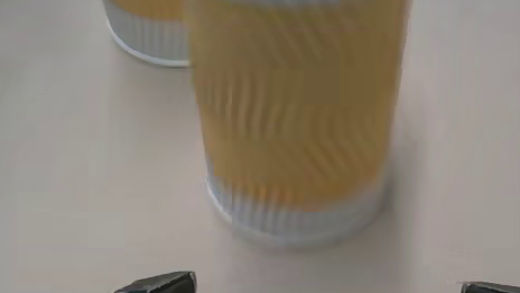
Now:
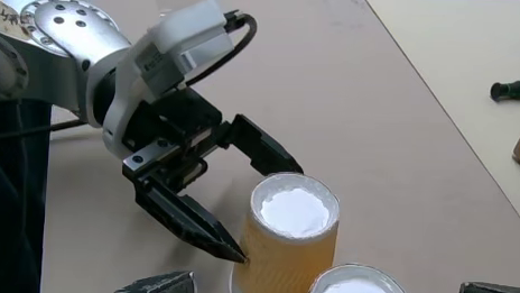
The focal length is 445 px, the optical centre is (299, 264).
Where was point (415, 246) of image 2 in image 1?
out of view
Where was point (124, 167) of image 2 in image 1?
out of view
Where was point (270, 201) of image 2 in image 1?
out of view
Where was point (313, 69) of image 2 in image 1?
out of view
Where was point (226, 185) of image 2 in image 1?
out of view
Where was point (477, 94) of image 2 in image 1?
out of view
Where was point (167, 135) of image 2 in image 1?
out of view
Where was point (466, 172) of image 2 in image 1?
out of view
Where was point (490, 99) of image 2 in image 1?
out of view
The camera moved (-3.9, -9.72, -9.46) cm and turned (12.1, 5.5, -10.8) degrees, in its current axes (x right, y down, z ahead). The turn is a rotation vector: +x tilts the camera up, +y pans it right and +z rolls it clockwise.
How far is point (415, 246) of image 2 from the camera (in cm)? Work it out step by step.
Match in image 1: out of view, so can't triangulate
Depth by eye ≈ 36.9 cm
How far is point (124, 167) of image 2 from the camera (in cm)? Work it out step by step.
Match in image 1: out of view, so can't triangulate
Depth by eye ≈ 25.9 cm
